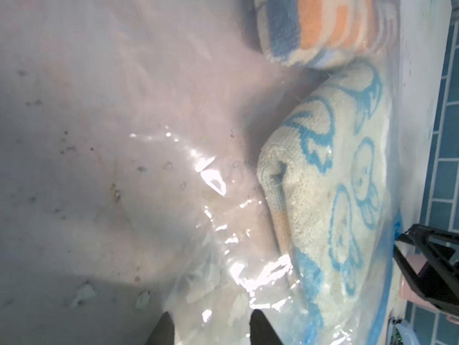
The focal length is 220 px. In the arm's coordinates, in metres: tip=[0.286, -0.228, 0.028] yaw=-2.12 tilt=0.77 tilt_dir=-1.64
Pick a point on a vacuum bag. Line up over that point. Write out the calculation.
Vacuum bag: pixel (245, 274)
Going straight down, the gripper lands at: (191, 296)
Gap right in the image ~ 0.039 m
Gap up in the image ~ -0.002 m
Image right, in the arm's axes = (cos(yaw), sin(yaw)) = (cos(-2.12), sin(-2.12)) = (-0.522, -0.853)
Image up, in the arm's axes = (-sin(yaw), cos(yaw)) = (0.853, -0.522)
Move = gap right * image right + gap up * image up = 0.039 * (-0.522, -0.853) + (-0.002) * (0.853, -0.522) = (-0.022, -0.032) m
Goal = tip + move = (0.286, -0.228) + (-0.022, -0.032) = (0.264, -0.260) m
Length of the move = sqrt((-0.022)**2 + (-0.032)**2) = 0.039 m
Lined up already (within 0.02 m)? 0.039 >= 0.02, so no
